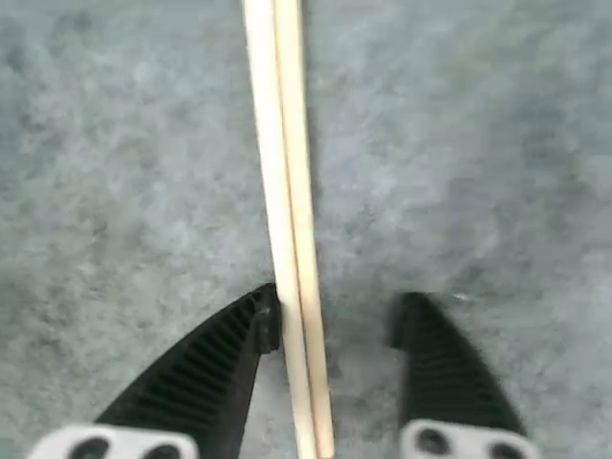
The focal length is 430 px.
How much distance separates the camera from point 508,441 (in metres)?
0.075

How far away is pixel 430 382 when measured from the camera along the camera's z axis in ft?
0.293

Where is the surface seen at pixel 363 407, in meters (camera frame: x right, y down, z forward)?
(0.015, 0.056, 0.136)

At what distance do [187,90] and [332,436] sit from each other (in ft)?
0.367

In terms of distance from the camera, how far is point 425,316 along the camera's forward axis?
0.109m

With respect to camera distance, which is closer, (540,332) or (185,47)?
(185,47)

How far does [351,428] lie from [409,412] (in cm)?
6.5

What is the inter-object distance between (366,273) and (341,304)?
12 mm

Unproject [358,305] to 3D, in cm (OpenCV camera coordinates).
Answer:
(1.2, 2.1, 11.9)

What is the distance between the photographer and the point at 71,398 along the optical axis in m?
0.132

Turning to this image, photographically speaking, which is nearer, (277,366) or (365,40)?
(365,40)

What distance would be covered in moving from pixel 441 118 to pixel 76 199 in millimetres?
88

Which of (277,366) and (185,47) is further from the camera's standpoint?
(277,366)

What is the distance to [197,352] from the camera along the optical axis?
96 mm

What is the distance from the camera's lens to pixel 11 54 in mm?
90

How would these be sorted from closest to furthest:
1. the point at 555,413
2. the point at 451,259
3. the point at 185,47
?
1. the point at 185,47
2. the point at 451,259
3. the point at 555,413

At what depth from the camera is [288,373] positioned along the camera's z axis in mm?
126

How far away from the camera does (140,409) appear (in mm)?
82

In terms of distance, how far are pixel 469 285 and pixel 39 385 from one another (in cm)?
12.9

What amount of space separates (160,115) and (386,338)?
0.084 m

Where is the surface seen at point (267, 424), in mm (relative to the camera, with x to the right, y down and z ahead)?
(-15, 62, 138)

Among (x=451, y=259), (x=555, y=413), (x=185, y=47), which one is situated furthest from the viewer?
(x=555, y=413)

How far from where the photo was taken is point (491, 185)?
0.341ft
